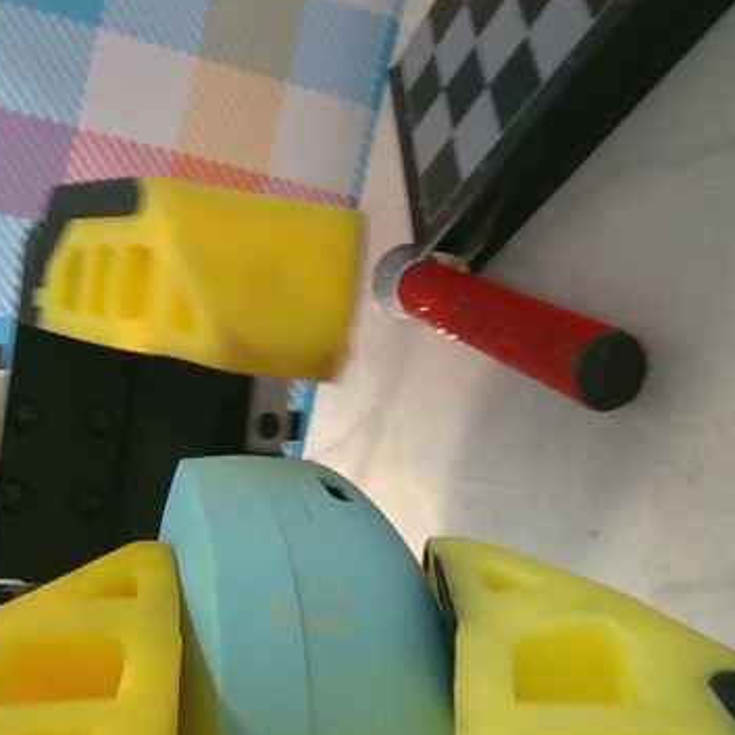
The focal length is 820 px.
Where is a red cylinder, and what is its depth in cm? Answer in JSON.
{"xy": [513, 330], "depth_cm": 41.3}
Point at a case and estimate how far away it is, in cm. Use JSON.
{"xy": [305, 609], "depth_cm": 7.2}
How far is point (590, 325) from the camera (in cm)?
37.2
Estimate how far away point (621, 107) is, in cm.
41.3
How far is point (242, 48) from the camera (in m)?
0.75
